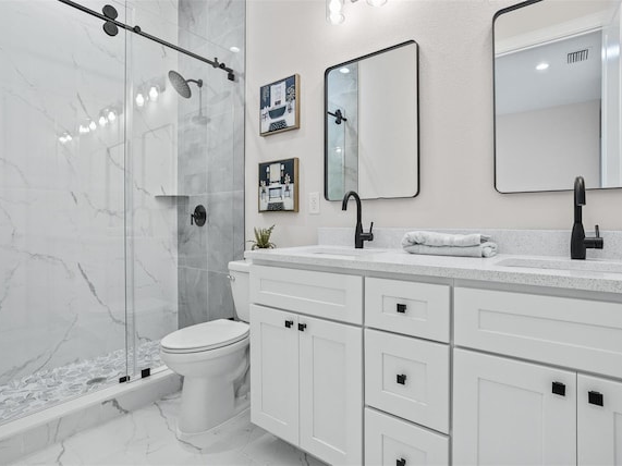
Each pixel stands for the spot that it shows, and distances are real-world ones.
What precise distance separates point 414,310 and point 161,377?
1.65 meters

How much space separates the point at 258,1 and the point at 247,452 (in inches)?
99.0

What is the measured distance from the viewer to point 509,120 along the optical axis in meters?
1.35

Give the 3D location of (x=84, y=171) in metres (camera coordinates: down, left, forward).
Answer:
(-0.36, 1.33, 2.15)

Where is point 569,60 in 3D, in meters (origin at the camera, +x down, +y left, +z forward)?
(-0.61, -0.92, 1.24)

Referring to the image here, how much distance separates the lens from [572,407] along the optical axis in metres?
0.82

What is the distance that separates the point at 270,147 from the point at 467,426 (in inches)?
69.0

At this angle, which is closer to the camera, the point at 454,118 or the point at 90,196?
the point at 454,118

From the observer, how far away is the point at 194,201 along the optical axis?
8.07 feet

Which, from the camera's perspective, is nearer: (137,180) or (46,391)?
(46,391)

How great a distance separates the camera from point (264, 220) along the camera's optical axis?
2.24 m

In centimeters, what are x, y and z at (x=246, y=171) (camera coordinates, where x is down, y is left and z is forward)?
(-40, 41, 234)

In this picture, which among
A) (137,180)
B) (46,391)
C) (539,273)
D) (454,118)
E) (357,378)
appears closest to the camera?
(539,273)

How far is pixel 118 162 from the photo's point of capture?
7.09ft

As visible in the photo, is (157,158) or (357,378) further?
(157,158)

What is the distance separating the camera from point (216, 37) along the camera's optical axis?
99.8 inches

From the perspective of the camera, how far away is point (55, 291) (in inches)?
84.0

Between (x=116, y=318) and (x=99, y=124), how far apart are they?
115 cm

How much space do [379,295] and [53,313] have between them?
1977 mm

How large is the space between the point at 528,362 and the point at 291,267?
33.1 inches

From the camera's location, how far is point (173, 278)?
2526mm

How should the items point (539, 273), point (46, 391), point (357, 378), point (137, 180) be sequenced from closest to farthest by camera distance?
point (539, 273) → point (357, 378) → point (46, 391) → point (137, 180)

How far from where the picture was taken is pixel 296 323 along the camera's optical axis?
138cm
